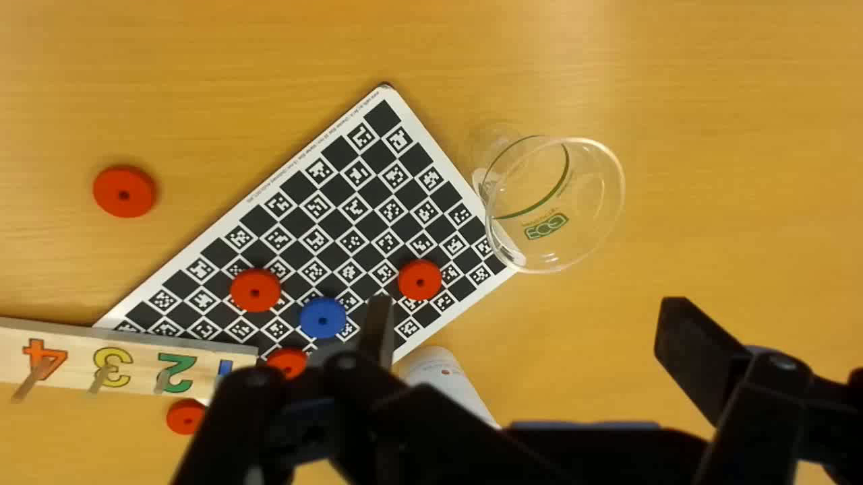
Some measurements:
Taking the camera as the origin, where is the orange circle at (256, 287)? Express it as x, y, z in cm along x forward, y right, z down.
(38.2, -13.7, 3.2)
